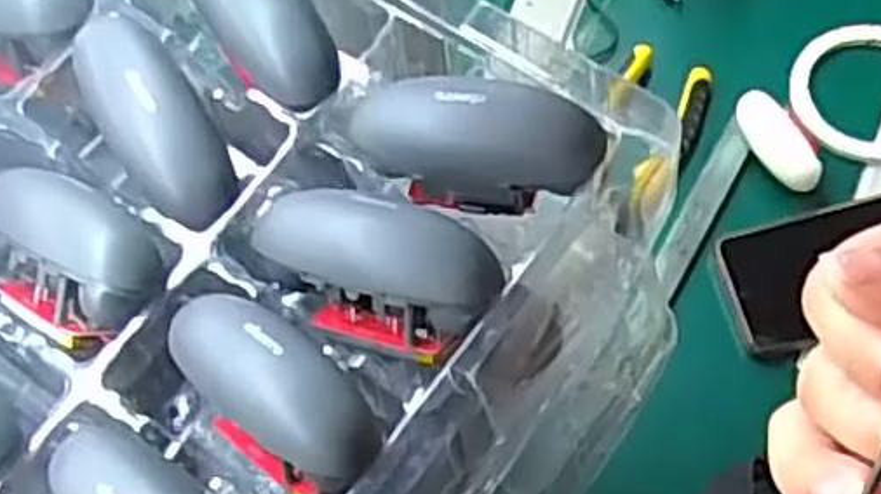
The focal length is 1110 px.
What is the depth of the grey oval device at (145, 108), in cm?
28.7
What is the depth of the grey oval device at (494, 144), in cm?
28.3
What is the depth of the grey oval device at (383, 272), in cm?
27.8
